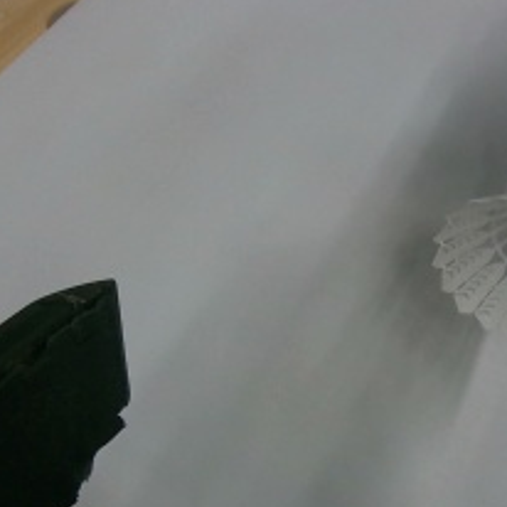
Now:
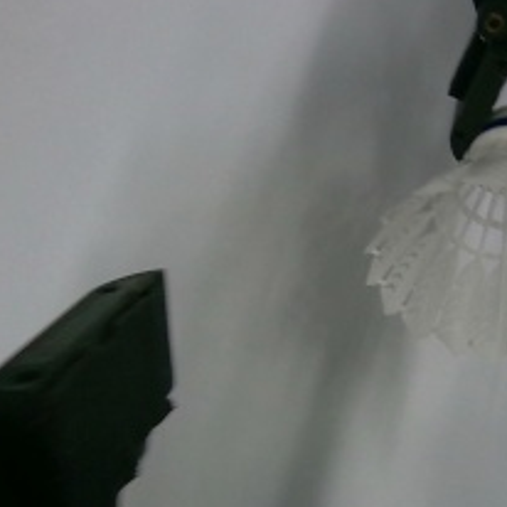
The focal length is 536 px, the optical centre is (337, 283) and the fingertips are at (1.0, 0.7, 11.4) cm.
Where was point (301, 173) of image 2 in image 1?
[402, 219]
